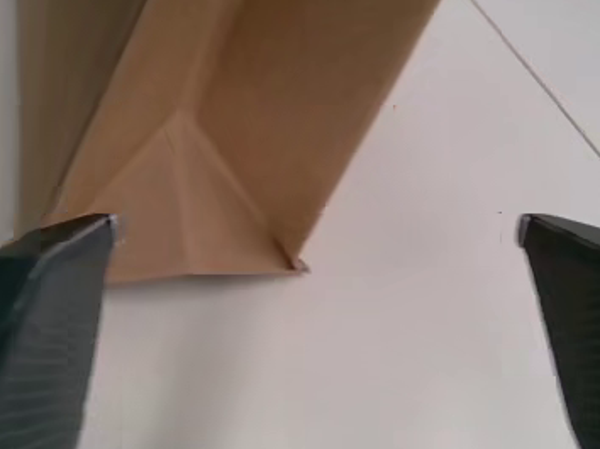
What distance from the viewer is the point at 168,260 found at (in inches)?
7.72

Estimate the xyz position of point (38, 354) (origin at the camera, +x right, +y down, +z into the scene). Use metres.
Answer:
(-0.027, 0.013, 0.069)

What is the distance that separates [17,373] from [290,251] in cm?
15.6

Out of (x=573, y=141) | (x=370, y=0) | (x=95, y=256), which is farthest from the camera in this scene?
(x=573, y=141)

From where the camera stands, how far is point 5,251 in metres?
0.08

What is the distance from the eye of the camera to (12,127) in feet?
0.70

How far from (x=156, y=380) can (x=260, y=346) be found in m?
0.03

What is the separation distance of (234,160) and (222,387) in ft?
0.24

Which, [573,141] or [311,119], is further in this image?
[573,141]

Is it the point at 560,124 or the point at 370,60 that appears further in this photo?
the point at 560,124

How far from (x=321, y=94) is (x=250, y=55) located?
2.6cm

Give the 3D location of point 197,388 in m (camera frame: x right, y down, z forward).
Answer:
(-0.028, 0.044, 0.182)

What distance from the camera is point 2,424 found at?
6.1 centimetres

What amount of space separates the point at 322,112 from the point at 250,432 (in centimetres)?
9.0

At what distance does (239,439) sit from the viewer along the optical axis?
0.18m

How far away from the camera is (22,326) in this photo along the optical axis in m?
0.07

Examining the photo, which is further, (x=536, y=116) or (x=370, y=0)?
(x=536, y=116)

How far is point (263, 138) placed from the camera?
20.9 centimetres

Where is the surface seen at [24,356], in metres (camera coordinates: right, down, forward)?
(-0.027, 0.013, 0.065)

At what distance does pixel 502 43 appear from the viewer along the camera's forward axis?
424 millimetres

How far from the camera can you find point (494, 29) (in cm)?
43.3

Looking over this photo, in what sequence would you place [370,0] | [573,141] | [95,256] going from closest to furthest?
[95,256], [370,0], [573,141]
